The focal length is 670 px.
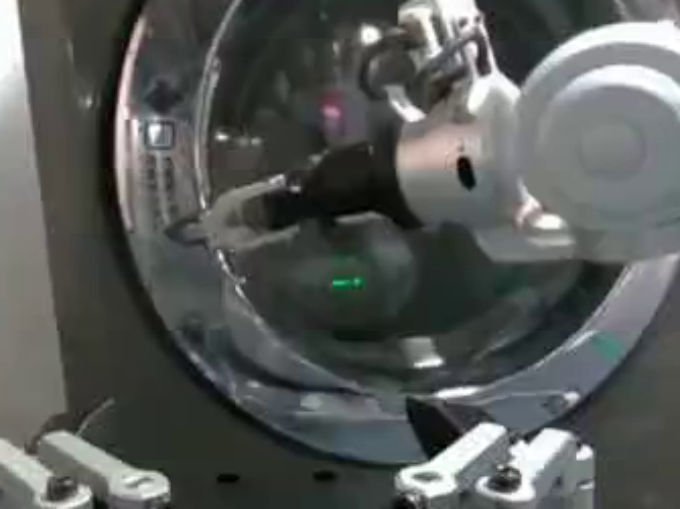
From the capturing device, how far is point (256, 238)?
456mm

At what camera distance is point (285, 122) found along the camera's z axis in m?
0.593

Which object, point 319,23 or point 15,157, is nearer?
point 319,23

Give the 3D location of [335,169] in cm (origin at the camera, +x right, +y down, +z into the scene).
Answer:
(-0.4, -5.2, 41.3)

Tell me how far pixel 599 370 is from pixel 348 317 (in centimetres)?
23.7

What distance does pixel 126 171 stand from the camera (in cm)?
52.9

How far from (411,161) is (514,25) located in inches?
12.94

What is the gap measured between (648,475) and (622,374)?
4.33 inches

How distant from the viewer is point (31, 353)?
118.4 cm

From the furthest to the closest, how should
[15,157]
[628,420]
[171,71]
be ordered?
[15,157]
[628,420]
[171,71]

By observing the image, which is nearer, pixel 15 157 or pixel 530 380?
pixel 530 380

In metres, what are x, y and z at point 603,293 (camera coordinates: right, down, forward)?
(0.237, 0.036, 0.655)

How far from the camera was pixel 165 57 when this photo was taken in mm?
528

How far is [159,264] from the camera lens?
0.541m

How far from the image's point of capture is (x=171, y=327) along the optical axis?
546 mm

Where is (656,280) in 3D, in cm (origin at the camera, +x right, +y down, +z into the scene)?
(28.8, 2.5, 66.8)

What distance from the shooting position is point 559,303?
65.7cm

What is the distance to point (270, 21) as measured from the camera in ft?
1.875

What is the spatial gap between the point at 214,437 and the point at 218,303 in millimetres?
123

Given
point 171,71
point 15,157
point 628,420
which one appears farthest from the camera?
point 15,157

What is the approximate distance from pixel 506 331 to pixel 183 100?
1.180 feet

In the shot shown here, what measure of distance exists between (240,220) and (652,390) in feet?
1.582
